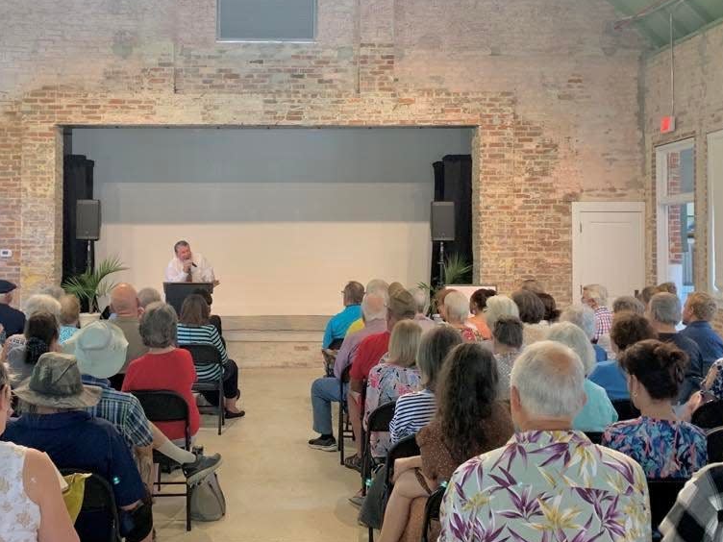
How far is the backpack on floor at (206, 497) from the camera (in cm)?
479.3
